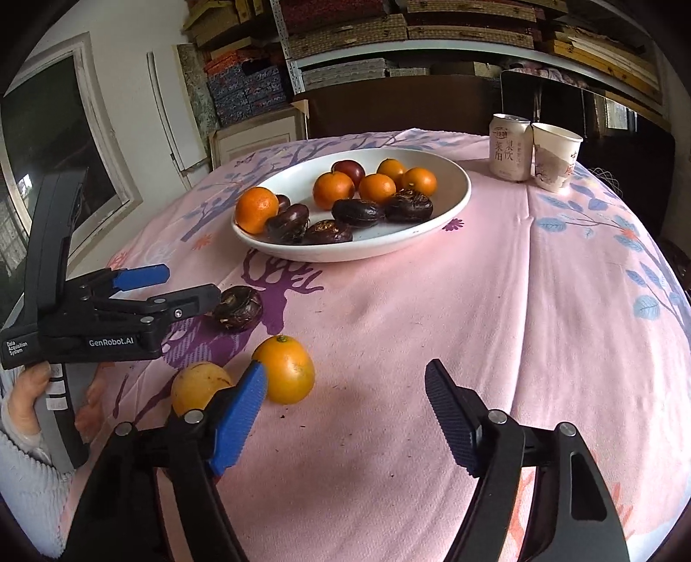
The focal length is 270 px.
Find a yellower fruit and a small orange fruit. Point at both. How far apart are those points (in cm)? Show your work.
Yellower fruit: pixel (197, 387), depth: about 12.5 cm
Small orange fruit: pixel (286, 369), depth: about 13.0 cm
Difference in the image plane: about 5.4 cm
Depth difference = 13.0 - 12.5 = 0.5 cm
Total distance = sqrt(difference in the image plane^2 + depth difference^2) = sqrt(5.4^2 + 0.5^2) = 5.4 cm
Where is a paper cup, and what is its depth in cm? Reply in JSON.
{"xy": [554, 156], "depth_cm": 21.8}
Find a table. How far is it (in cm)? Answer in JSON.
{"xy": [432, 328], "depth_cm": 16.3}
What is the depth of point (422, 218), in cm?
22.7
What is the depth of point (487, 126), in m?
0.81
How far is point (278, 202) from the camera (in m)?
0.27
